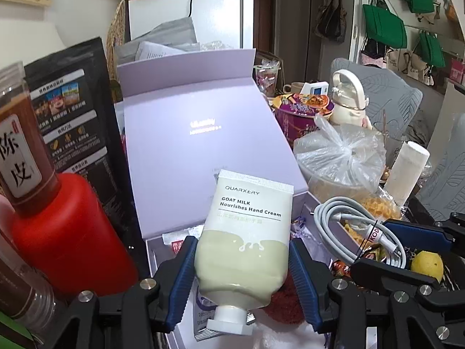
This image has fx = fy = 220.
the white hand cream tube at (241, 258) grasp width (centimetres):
5
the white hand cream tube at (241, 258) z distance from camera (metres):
0.11
